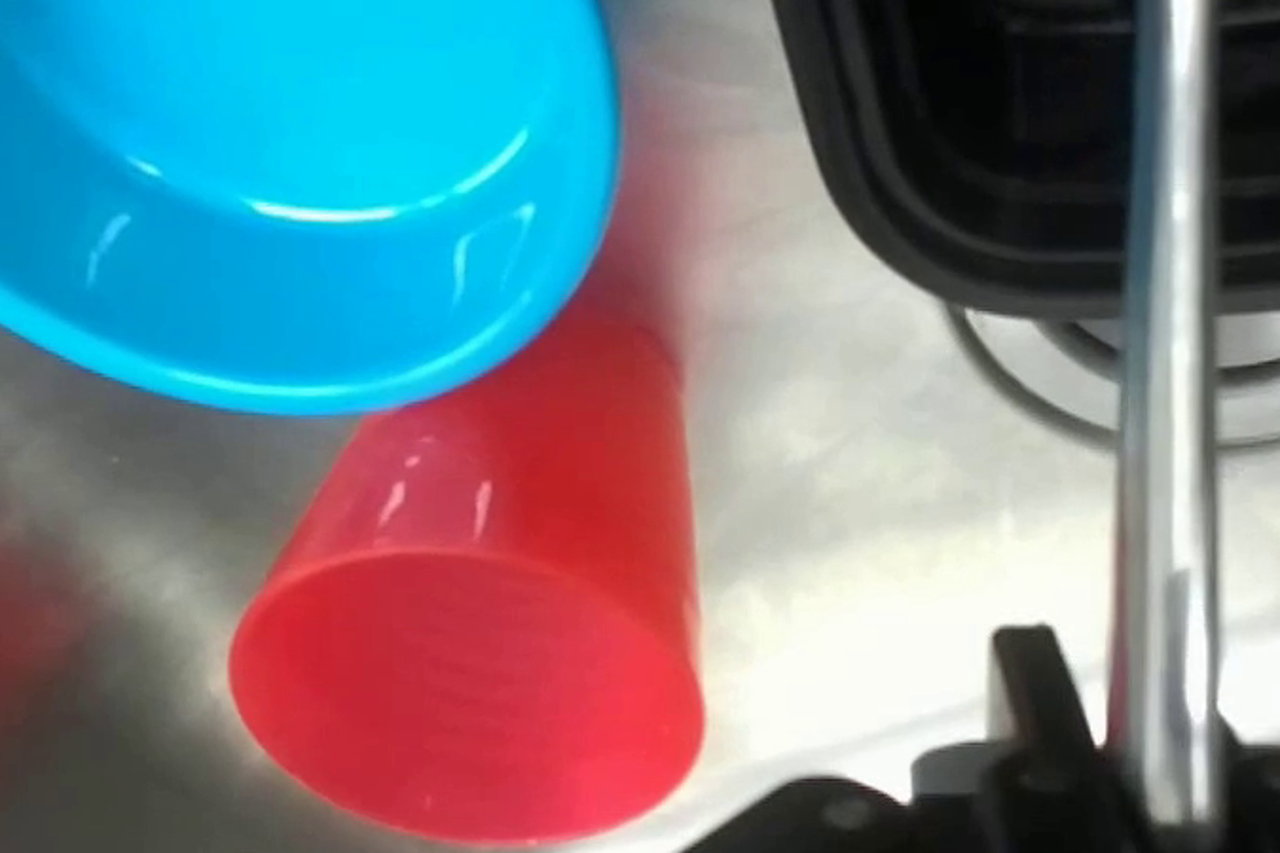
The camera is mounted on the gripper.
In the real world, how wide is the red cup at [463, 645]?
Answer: 70 millimeters
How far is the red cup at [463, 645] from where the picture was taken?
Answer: 232 millimeters
